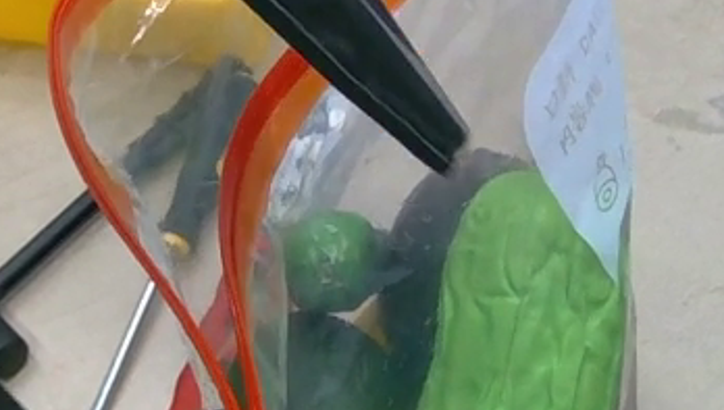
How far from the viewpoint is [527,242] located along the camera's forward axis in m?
0.203

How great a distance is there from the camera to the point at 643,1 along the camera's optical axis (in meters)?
0.496

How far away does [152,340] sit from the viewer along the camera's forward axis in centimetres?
39.4

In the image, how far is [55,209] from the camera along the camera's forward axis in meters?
0.445

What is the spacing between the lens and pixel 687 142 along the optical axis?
43.6 centimetres

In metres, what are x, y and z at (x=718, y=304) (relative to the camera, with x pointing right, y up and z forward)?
(0.143, -0.041, 0.382)

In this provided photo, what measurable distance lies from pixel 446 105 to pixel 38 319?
34.2cm

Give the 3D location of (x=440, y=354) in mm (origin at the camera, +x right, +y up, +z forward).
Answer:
(16, -32, 198)

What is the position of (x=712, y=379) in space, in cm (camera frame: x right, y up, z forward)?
(13.4, -6.8, 36.3)

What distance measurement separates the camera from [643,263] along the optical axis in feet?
1.304

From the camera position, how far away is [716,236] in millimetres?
403

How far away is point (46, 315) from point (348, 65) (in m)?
0.344

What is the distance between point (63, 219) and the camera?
16.59 inches

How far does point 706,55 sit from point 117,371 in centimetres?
32.4

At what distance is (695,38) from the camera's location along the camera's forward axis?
476 mm
